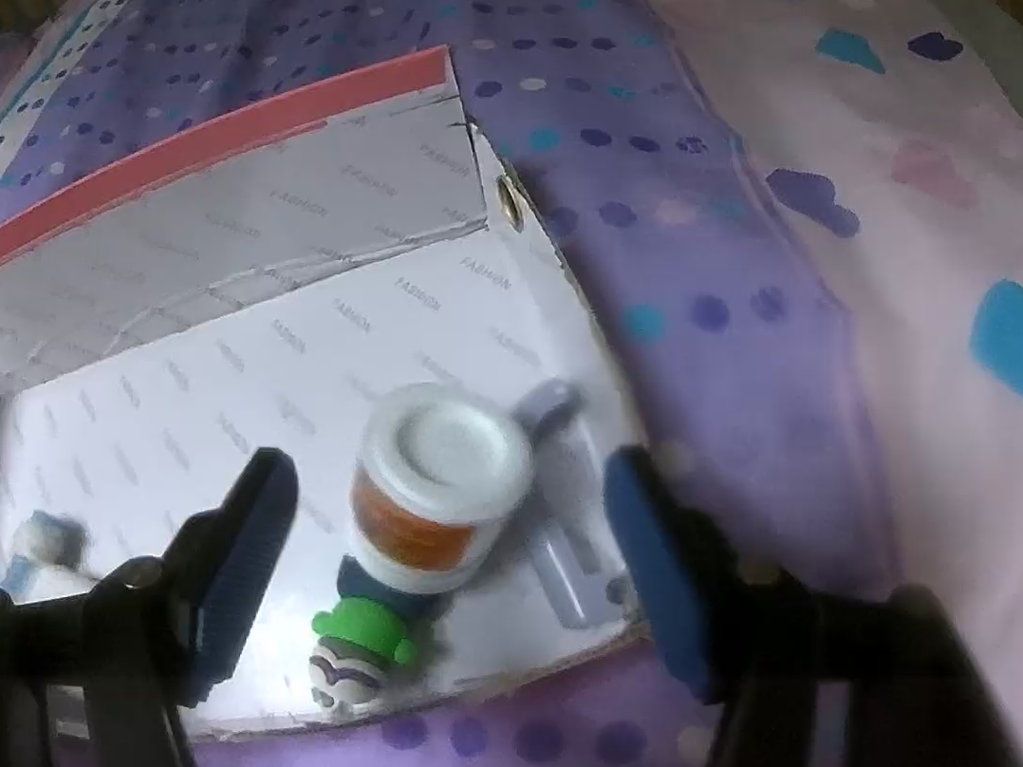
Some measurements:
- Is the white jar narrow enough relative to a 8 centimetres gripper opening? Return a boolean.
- True
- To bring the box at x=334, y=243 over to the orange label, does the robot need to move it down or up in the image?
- Down.
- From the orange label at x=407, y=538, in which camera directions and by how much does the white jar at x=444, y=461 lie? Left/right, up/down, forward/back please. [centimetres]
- Right by 0.8 centimetres, up by 1.8 centimetres, forward by 0.2 centimetres.
